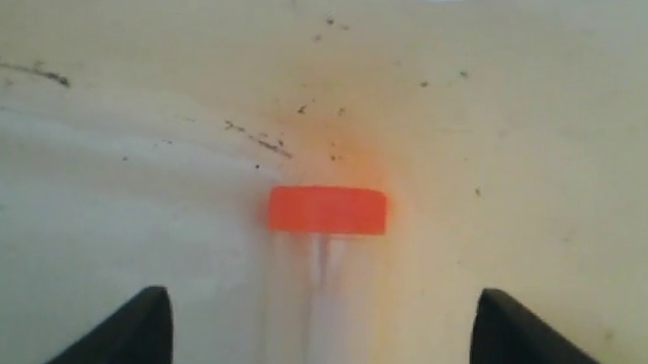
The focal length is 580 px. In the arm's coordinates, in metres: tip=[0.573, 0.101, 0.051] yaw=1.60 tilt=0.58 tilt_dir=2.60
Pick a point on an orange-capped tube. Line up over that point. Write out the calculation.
Orange-capped tube: at (322, 263)
Spot straight below the gripper: (266, 305)
Error right in the image ≈ 0.016 m
Error up in the image ≈ 0.012 m
Image right, in the arm's axes = (cos(yaw), sin(yaw)) = (cos(1.60), sin(1.60)) = (-0.029, 1.000)
Image up, in the arm's axes = (-sin(yaw), cos(yaw)) = (-1.000, -0.029)
Move = error right × image right + error up × image up = 0.016 × (-0.029, 1.000) + 0.012 × (-1.000, -0.029) = (-0.012, 0.016) m
Target = tip + move = (0.573, 0.101) + (-0.012, 0.016) = (0.561, 0.117) m
Distance to move = √((-0.012)² + 0.016²) = 0.02000 m
Lined up before moving (within 0.02 m)? 0.02000 ≥ 0.02, so no
